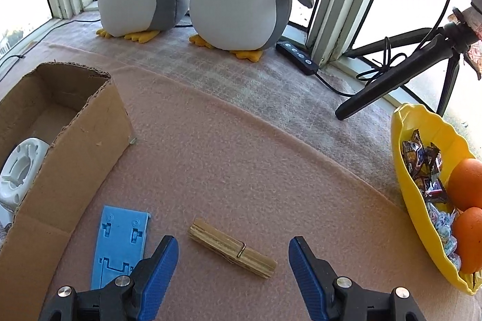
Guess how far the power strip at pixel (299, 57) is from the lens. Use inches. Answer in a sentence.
The power strip at pixel (299, 57) sits 9.3 inches from the camera.
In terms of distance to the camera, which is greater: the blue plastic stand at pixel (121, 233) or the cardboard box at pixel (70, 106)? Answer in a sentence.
Of the blue plastic stand at pixel (121, 233) and the cardboard box at pixel (70, 106), the more distant from the viewpoint is the cardboard box.
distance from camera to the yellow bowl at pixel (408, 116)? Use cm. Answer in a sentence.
The distance between the lens and the yellow bowl at pixel (408, 116) is 16.5 centimeters.
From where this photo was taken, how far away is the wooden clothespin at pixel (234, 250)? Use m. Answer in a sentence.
The wooden clothespin at pixel (234, 250) lies at roughly 0.127 meters from the camera.
